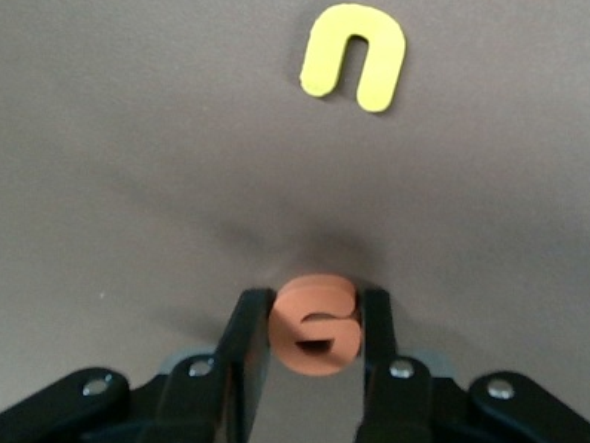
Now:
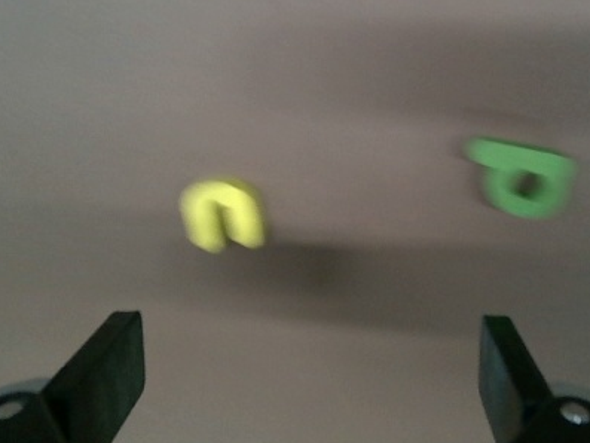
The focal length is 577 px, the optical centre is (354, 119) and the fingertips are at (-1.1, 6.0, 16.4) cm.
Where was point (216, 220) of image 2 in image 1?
[341, 54]
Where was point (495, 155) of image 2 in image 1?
out of view
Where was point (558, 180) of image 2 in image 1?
out of view
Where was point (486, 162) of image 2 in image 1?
out of view
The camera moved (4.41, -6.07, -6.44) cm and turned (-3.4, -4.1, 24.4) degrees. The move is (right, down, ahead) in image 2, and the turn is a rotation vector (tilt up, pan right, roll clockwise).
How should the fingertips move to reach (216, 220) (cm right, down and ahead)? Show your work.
Same point in image 1: (341, 54)
Lens distortion: small
Without the rotation = (341, 54) rotated by (3.4, 4.1, -24.4) degrees = (348, 23)
Disparity in y = 23 − 220 = -197 px
Pixels from centre = 23 − 119 = -96 px
Depth = (focal length × move down − pixels from centre × move ahead) / disparity = (577 × (-6.07) − (-96) × (-6.44)) / (-197) = (-3502.39 − 618.24) / (-197) = -4120.63 / (-197) = 20.9 cm
Right of the camera = (x − centre x) × depth / focal length = (216 − 354) × 20.9 / 577 = -5.0 cm
Down from the camera = (y − centre y) × depth / focal length = (220 − 119) × 20.9 / 577 = 3.7 cm
Offset = (right, down, depth) − fingertips = (-5.0, 3.7, 20.9) − (-1.1, 6.0, 16.4) = (-3.9, -2.3, 4.5) cm
Between the fingers? no
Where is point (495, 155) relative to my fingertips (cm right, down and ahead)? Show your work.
Same point in image 1: out of view, so can't triangulate
Depth by eye ≈ 19.1 cm
Right of the camera = (x − centre x) × depth / focal length = (495 − 354) × 19.1 / 577 = 4.7 cm
Down from the camera = (y − centre y) × depth / focal length = (155 − 119) × 19.1 / 577 = 1.2 cm
Offset = (right, down, depth) − fingertips = (4.7, 1.2, 19.1) − (-1.1, 6.0, 16.4) = (5.8, -4.8, 2.7) cm
Between the fingers? no
